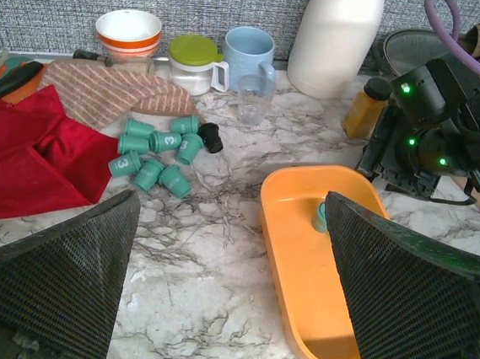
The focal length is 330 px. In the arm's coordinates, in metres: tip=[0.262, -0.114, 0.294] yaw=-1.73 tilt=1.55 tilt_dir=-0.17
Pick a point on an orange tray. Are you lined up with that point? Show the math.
Orange tray: at (304, 274)
Going straight down, the gripper lands at: (194, 331)
Gap right in the image ≈ 0.138 m
Gap up in the image ≈ 0.070 m
Image right, in the arm's axes = (cos(yaw), sin(yaw)) = (cos(-1.73), sin(-1.73)) = (-0.159, -0.987)
Image up, in the arm's axes = (-sin(yaw), cos(yaw)) = (0.987, -0.159)
Move = gap right · image right + gap up · image up = 0.138 · (-0.159, -0.987) + 0.070 · (0.987, -0.159) = (0.047, -0.147) m
Target = tip + move = (0.262, -0.114) + (0.047, -0.147) = (0.309, -0.261) m
Distance to move = √(0.047² + (-0.147)²) = 0.154 m
Lined up (within 0.02 m)? 0.154 ≥ 0.02, so no
